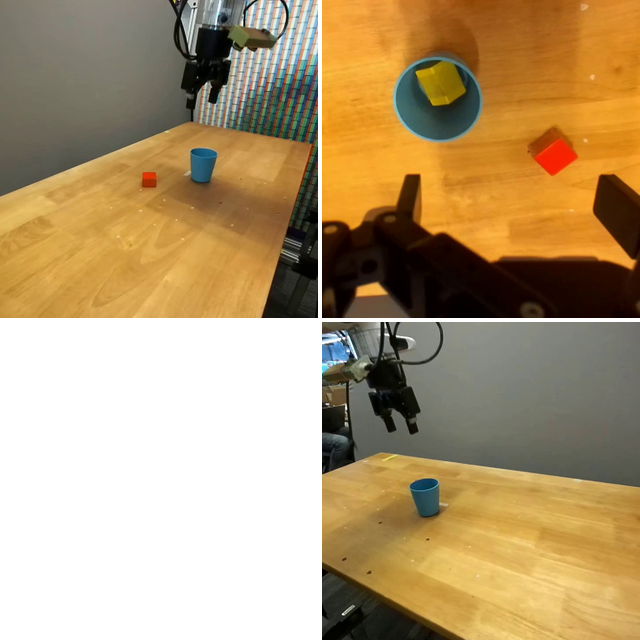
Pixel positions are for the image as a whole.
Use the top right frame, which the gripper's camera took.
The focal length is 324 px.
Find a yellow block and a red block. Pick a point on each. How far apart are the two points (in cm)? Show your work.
Yellow block: at (441, 84), depth ≈ 30.9 cm
Red block: at (553, 153), depth ≈ 36.8 cm
Gap across the image ≈ 14.1 cm
Depth gap = 36.8 - 30.9 = 5.9 cm
Distance = √(gap across the image² + depth gap²) = √(14.1² + 5.9²) = 15.3 cm
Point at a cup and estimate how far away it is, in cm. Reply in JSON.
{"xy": [436, 127], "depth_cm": 31.9}
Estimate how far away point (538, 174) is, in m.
0.417
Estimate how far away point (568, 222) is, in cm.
45.1
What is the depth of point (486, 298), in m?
0.072
